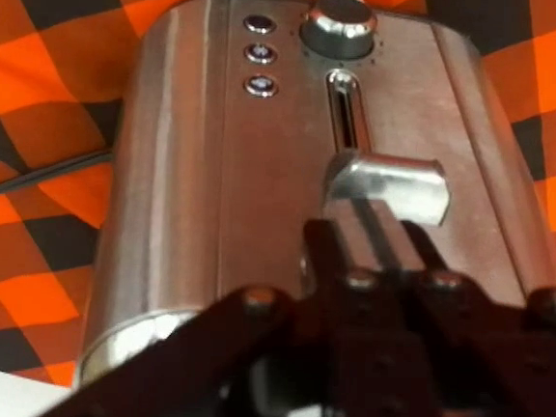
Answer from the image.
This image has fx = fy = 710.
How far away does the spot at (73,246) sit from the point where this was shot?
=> The camera is 38.1 centimetres from the spot at (73,246).
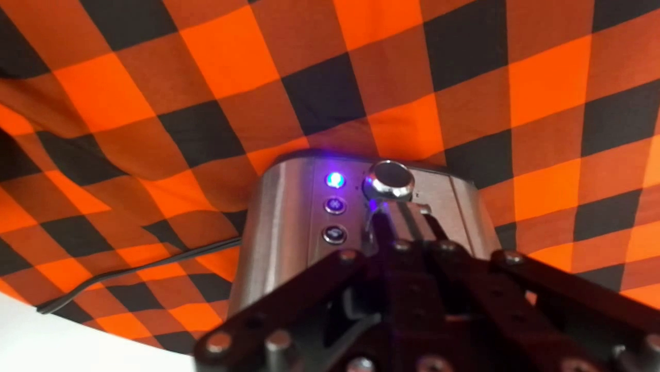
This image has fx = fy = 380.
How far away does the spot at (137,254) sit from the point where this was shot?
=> The camera is 30.7 centimetres from the spot at (137,254).
